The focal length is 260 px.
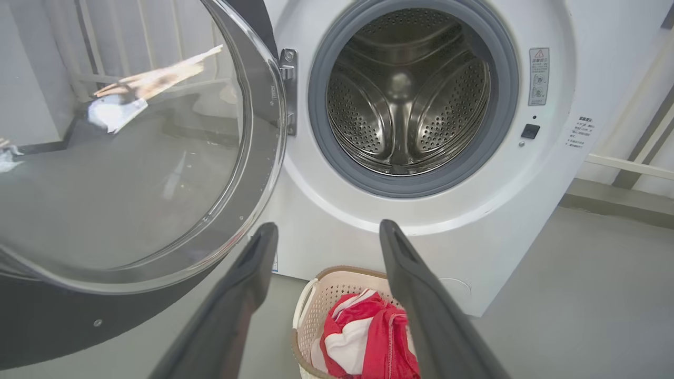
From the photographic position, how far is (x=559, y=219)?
1196 millimetres

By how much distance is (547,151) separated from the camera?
40.7cm

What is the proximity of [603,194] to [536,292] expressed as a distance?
91.0 cm

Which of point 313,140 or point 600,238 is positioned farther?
point 600,238

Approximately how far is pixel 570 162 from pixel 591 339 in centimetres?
64.8

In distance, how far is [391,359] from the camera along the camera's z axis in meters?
0.44

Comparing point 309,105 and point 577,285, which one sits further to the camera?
point 577,285

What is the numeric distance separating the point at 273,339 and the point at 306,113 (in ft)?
1.50

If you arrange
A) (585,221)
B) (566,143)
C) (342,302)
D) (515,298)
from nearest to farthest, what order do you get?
(566,143) → (342,302) → (515,298) → (585,221)

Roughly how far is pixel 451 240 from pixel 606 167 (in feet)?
4.15

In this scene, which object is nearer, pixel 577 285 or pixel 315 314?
pixel 315 314

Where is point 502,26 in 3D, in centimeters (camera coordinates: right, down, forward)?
(23.8, -25.5, 35.5)

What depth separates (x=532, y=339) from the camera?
0.65m

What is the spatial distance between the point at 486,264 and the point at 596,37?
40.8cm

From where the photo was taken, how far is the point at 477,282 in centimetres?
55.3

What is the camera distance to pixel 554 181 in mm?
417

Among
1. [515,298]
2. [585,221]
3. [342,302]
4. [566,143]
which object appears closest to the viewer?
[566,143]

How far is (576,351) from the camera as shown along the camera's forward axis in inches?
25.51

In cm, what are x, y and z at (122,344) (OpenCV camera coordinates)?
(-40.8, 27.1, 46.1)

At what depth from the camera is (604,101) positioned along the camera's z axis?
34.3cm

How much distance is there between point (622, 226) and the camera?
114.0cm

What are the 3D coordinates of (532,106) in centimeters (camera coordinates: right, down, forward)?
(30.3, -14.9, 38.7)

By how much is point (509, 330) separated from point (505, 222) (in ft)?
1.27
